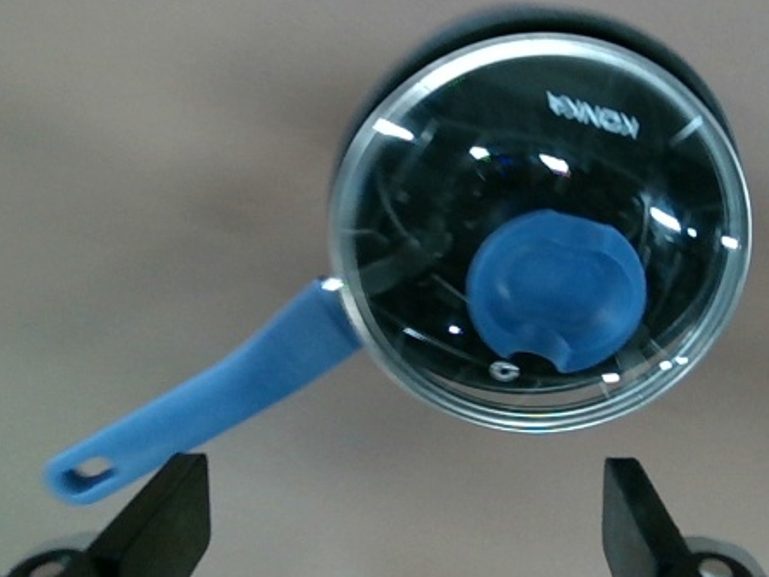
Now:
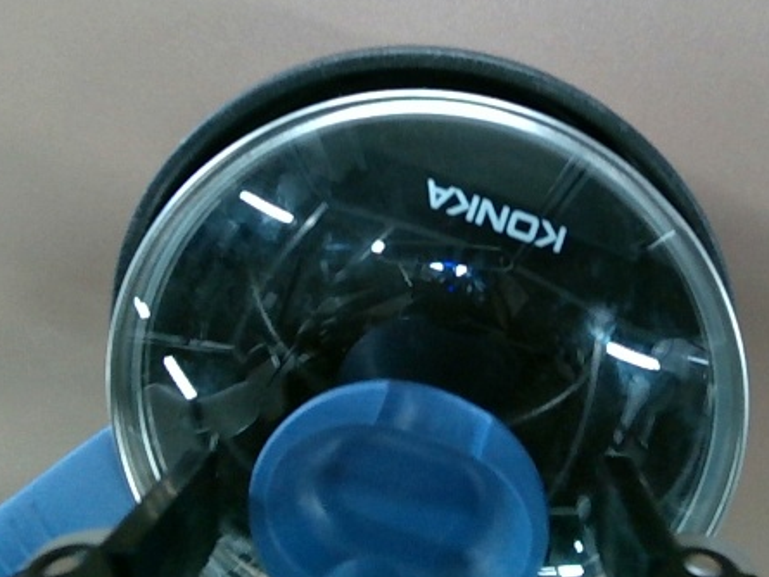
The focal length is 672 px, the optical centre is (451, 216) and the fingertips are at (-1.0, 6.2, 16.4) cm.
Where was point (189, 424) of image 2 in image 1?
[391, 268]
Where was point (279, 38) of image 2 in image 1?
[401, 3]
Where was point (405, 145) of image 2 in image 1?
[534, 71]
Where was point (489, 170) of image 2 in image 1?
[587, 84]
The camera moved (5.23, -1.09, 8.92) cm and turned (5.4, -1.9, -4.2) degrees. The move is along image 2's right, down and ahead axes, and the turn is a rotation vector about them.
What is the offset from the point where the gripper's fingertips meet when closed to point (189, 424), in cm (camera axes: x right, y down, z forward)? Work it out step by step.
Match in image 1: (391, 268)
Lens distortion: small
With the camera's turn undone = (391, 268) rotated by (-5.4, 1.9, 4.2) degrees = (407, 328)
Disparity in x = 407 − 189 = 218 px
Pixels from centre = 407 − 451 = -44 px
Depth = (focal length × move right − pixels from centre × move ahead) / disparity = (672 × 5.23 − (-44) × 8.92) / 218 = (3514.56 − (-392.48)) / 218 = 3907.04 / 218 = 17.9 cm
Right of the camera = (x − centre x) × depth / focal length = (189 − 451) × 17.9 / 672 = -7.0 cm
Down from the camera = (y − centre y) × depth / focal length = (424 − 216) × 17.9 / 672 = 5.5 cm
Offset = (right, down, depth) − fingertips = (-7.0, 5.5, 17.9) − (-1.0, 6.2, 16.4) = (-6.0, -0.7, 1.5) cm
Would closing now pinch that exact spot? no
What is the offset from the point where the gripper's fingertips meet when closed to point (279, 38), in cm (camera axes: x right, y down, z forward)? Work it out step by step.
Match in image 1: (401, 3)
Lens distortion: small
With the camera's turn undone = (401, 3) rotated by (-5.4, 1.9, 4.2) degrees = (437, 69)
Disparity in x = 437 − 279 = 158 px
Pixels from centre = 437 − 451 = -14 px
Depth = (focal length × move right − pixels from centre × move ahead) / disparity = (672 × 5.23 − (-14) × 8.92) / 158 = (3514.56 − (-124.88)) / 158 = 3639.44 / 158 = 23.0 cm
Right of the camera = (x − centre x) × depth / focal length = (279 − 451) × 23.0 / 672 = -5.9 cm
Down from the camera = (y − centre y) × depth / focal length = (38 − 216) × 23.0 / 672 = -6.1 cm
Offset = (right, down, depth) − fingertips = (-5.9, -6.1, 23.0) − (-1.0, 6.2, 16.4) = (-4.9, -12.3, 6.6) cm
Would closing now pinch that exact spot? no
